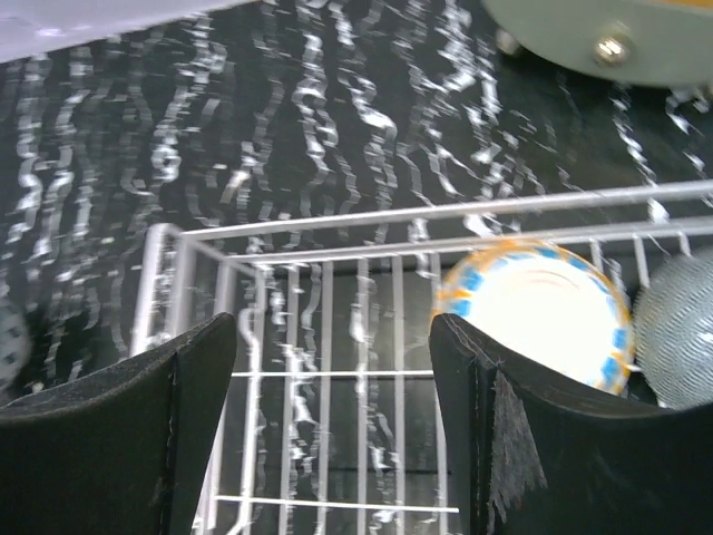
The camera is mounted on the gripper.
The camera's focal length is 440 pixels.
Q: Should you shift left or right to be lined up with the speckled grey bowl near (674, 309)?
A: Right.
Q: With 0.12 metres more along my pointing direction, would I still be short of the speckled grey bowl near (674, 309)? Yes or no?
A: No.
